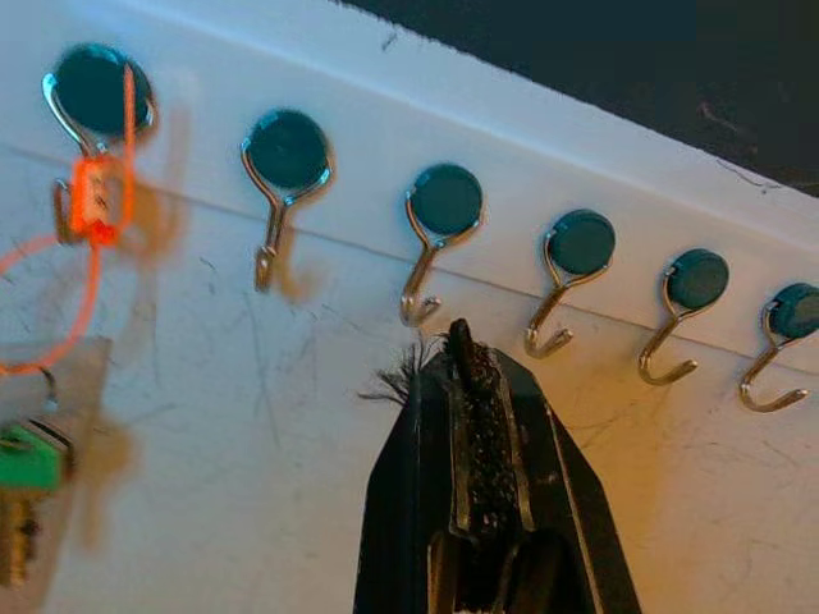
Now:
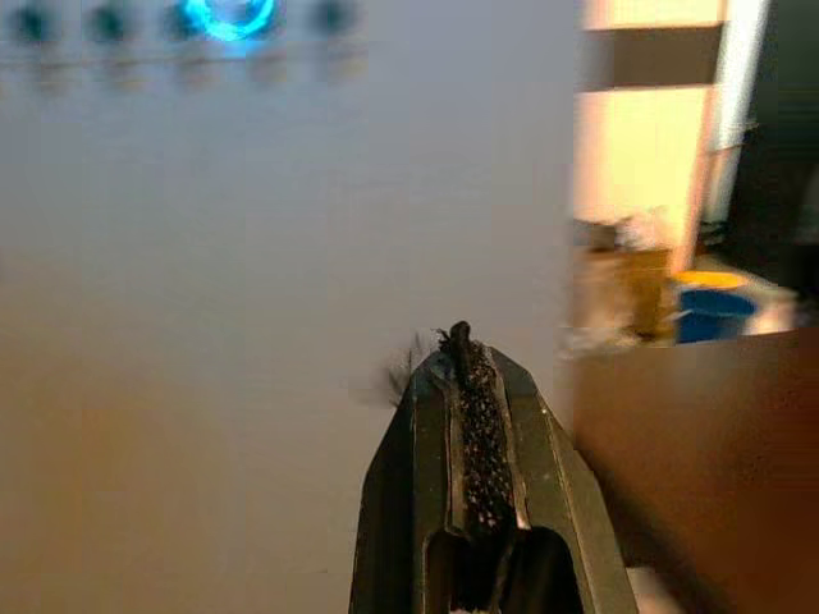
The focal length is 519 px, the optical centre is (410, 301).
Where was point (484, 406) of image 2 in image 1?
on the gripper
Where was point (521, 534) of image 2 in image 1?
on the gripper
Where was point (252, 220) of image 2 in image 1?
hidden
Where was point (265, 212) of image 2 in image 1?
hidden
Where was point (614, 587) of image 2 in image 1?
on the gripper
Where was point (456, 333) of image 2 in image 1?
on the gripper
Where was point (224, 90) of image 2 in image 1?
hidden
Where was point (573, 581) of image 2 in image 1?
on the gripper
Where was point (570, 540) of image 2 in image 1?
on the gripper
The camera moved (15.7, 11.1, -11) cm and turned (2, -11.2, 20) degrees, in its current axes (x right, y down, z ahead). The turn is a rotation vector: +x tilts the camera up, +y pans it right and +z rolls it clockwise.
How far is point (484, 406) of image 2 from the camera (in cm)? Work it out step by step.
Same point in image 1: it moves with the camera, so can't triangulate
Depth ≈ 8.3 cm
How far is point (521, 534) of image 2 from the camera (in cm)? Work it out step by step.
Same point in image 1: it moves with the camera, so can't triangulate
Depth ≈ 6.7 cm
